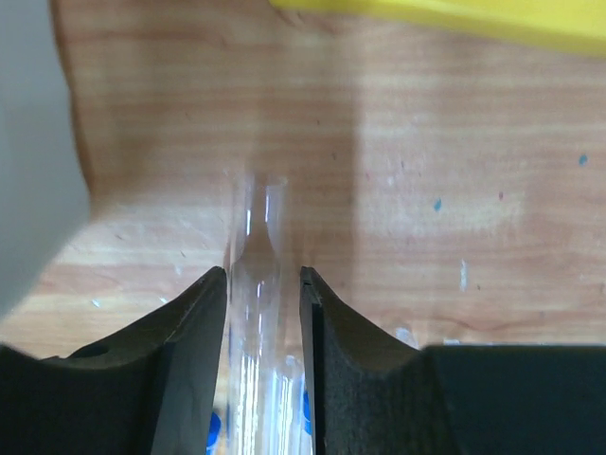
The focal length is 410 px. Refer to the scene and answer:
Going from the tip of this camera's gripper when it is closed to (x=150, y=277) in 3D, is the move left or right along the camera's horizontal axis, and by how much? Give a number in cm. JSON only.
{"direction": "left", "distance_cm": 4.5}

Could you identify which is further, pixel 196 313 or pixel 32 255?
pixel 32 255

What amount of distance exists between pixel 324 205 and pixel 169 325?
7.2 centimetres

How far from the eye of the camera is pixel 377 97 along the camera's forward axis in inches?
5.11

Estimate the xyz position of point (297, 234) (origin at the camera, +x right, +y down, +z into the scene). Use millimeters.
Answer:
(-2, 3, 147)

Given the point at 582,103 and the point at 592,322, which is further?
the point at 592,322

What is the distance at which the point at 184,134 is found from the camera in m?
0.137

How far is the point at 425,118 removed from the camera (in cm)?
13.1

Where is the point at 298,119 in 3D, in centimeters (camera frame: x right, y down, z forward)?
(-0.2, -3.5, 13.3)

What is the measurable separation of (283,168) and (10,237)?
0.110 meters

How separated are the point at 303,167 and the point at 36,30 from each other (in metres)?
0.096

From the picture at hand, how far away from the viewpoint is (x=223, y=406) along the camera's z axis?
0.579 ft

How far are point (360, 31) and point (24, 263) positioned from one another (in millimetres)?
151

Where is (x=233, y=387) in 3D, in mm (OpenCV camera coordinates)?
(-30, 68, 172)

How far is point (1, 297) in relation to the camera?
161 mm

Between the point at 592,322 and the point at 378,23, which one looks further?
the point at 592,322

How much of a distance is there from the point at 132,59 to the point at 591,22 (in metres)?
0.132

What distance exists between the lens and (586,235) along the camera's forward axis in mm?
142

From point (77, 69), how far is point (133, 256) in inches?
2.71

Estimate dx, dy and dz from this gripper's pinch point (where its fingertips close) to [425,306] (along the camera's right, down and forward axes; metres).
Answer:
(0.060, 0.011, 0.006)

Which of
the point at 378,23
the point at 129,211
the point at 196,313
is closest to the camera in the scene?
the point at 196,313

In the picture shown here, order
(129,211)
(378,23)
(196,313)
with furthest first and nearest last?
1. (129,211)
2. (378,23)
3. (196,313)

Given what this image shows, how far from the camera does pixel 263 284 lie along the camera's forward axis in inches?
6.09

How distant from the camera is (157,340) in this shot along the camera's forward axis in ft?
0.261

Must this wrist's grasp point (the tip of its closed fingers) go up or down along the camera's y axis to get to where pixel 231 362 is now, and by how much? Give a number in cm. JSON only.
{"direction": "down", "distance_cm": 3.8}

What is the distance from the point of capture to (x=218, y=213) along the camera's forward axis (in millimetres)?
146

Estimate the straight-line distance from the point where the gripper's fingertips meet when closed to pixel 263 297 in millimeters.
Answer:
11
